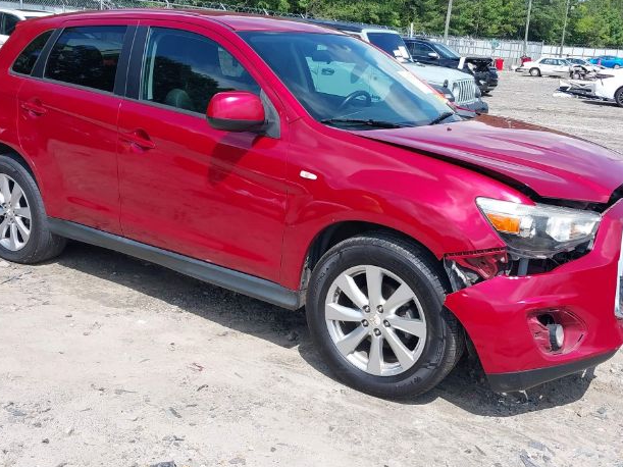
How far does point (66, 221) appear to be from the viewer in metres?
5.03

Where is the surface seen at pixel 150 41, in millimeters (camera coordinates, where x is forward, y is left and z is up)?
(4524, 994, 1189)

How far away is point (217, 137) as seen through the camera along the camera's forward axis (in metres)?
4.07

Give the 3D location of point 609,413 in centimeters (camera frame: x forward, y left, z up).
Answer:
(371, -154, -93)

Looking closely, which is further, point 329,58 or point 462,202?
point 329,58

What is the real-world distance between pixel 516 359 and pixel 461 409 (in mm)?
542

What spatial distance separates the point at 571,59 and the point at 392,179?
53.5m

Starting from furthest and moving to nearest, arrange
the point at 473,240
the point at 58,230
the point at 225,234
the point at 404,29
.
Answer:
the point at 404,29
the point at 58,230
the point at 225,234
the point at 473,240

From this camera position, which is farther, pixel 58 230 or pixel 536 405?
pixel 58 230

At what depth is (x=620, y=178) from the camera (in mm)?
3621

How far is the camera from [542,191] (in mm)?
3294

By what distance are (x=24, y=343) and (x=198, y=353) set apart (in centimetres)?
99

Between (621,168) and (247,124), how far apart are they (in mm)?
2003

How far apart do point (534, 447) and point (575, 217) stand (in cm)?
109

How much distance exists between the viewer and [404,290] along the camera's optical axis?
3.48m

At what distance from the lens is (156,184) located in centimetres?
438

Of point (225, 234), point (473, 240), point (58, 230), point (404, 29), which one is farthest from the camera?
point (404, 29)

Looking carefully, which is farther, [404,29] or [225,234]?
[404,29]

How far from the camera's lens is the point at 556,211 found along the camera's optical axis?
328cm

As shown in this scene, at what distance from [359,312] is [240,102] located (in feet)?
4.07

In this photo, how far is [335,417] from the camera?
357cm

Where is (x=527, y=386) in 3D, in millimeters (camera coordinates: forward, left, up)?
(3395, -1017, -722)

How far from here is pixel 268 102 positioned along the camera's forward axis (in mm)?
3967
